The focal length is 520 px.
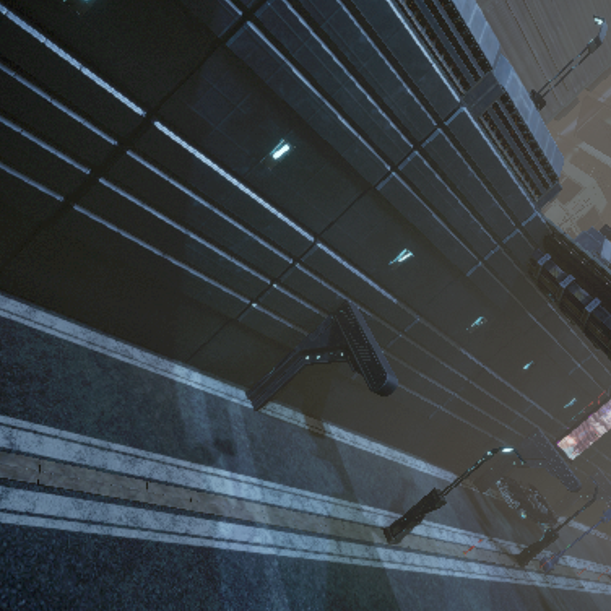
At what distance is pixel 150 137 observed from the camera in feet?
40.6

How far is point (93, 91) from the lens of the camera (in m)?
11.4

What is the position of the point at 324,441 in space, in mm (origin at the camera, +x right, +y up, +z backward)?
(875, -5083, -21256)

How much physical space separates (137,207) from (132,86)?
302 centimetres

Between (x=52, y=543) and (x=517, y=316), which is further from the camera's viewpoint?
(x=517, y=316)

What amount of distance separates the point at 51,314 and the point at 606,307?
17.2m

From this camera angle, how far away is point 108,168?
41.6ft

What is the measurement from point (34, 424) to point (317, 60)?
33.7 feet

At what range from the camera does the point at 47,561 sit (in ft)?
35.6

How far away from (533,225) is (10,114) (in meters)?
16.3

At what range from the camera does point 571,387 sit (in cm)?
2822

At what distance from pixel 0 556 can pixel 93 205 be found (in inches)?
282

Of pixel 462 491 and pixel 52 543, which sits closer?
pixel 52 543

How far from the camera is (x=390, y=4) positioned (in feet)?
38.2

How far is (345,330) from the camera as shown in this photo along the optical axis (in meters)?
17.4

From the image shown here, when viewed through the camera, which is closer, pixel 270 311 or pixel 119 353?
pixel 119 353

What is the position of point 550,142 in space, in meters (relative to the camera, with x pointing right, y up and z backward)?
(8.81, 5.86, -17.08)

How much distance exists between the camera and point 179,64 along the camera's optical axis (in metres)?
11.6

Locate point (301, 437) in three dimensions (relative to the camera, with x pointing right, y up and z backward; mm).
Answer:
(3, -4672, -20169)

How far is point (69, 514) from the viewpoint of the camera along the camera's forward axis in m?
11.7

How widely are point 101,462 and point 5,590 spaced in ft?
10.7

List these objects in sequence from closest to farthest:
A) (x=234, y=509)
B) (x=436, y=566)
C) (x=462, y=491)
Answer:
1. (x=234, y=509)
2. (x=436, y=566)
3. (x=462, y=491)

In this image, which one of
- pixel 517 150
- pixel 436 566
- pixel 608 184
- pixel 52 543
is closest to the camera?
pixel 52 543
